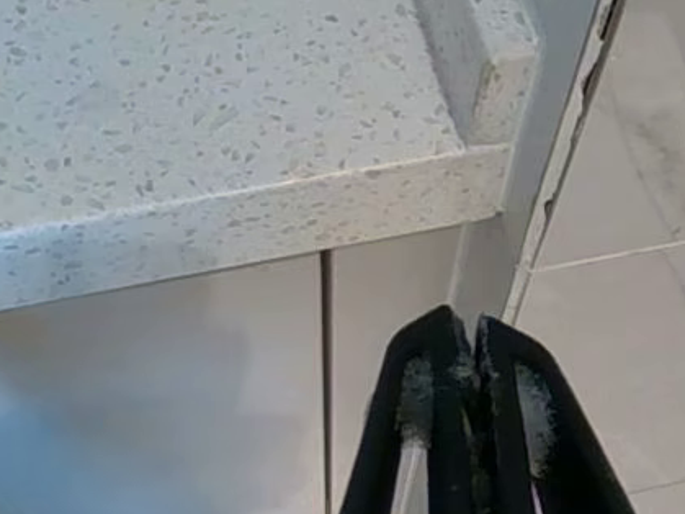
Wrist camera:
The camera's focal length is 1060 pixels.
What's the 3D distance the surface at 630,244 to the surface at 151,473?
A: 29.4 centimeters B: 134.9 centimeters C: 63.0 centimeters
A

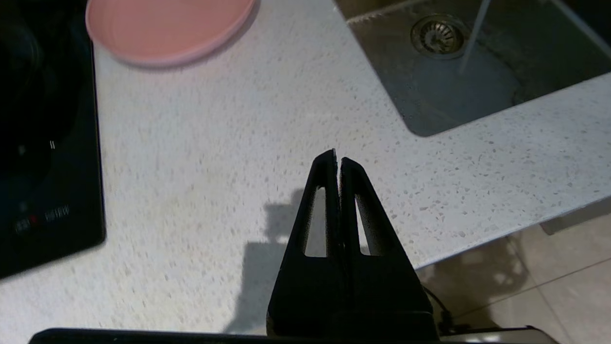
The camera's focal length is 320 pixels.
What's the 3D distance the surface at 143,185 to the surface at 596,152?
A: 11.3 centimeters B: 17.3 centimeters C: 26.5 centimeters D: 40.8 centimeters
D

